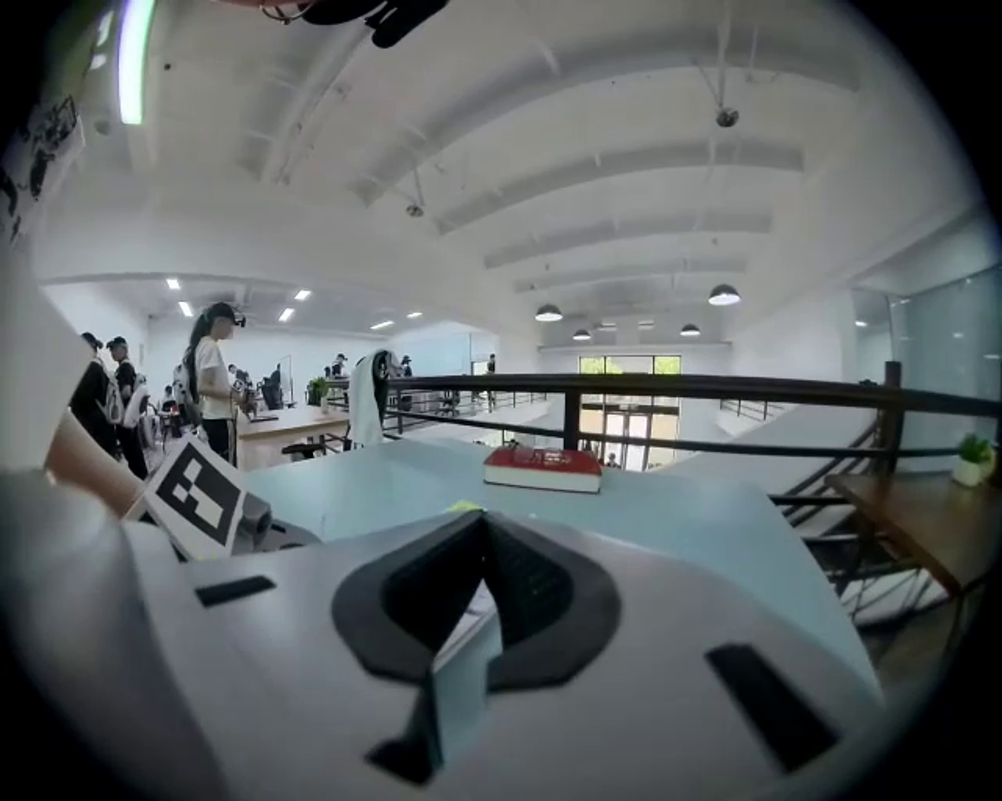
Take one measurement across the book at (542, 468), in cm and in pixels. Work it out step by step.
Actual size: about 27.0 cm
Edges: (484, 464), (600, 473)
Size in the image = sqrt((600 - 484)^2 + (473 - 464)^2) = 116 px
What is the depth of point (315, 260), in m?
2.449
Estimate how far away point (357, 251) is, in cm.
290.0
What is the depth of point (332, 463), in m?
0.673
